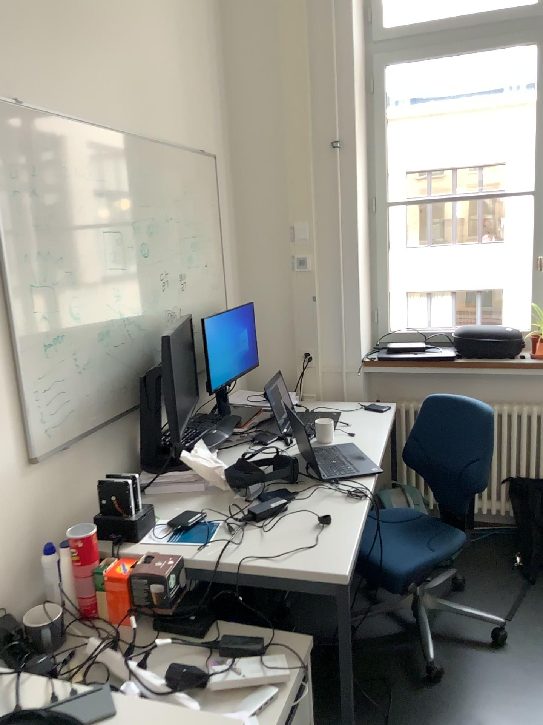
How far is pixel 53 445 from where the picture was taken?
1823 millimetres

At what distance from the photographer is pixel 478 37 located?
3.00m

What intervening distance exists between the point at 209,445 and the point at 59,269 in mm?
949

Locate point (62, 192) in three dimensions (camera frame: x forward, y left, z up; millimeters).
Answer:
(1842, 639, 496)

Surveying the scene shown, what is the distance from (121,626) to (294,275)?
2.02 meters

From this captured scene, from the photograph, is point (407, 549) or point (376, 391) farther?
point (376, 391)

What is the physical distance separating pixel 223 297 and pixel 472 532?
1.83 m

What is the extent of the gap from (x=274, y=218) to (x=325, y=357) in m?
0.78

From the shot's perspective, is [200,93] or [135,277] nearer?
[135,277]

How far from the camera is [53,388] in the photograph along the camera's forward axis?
182 centimetres

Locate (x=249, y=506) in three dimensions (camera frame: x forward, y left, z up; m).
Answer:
(1.93, 0.07, -0.49)

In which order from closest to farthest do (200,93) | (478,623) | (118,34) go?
(118,34)
(478,623)
(200,93)

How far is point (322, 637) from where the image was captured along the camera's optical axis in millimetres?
2471

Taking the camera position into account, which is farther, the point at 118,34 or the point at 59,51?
the point at 118,34

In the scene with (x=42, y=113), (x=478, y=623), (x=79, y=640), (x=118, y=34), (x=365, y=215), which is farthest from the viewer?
(x=365, y=215)

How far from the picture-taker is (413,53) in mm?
3080

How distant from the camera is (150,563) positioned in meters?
1.62

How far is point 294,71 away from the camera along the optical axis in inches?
118

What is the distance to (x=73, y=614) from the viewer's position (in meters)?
1.66

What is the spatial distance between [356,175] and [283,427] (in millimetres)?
1363

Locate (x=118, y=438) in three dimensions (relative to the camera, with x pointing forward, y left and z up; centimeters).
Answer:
(214, 54, -30)

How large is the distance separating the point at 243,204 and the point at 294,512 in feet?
6.16

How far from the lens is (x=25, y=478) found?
67.8 inches
